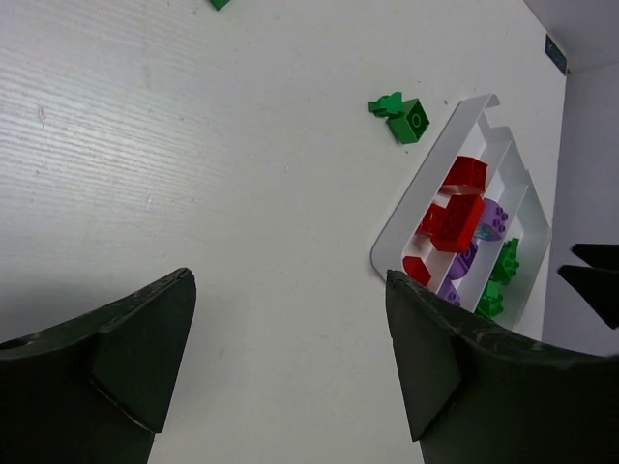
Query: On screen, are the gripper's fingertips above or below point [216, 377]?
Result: The gripper's fingertips appear above point [216, 377] in the frame.
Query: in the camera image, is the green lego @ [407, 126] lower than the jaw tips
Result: No.
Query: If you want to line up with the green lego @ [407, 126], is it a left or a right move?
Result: My answer: right.
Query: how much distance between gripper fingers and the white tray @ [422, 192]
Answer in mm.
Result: Roughly 281 mm.
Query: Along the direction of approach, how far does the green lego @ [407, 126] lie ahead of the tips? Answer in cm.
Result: Approximately 23.6 cm.
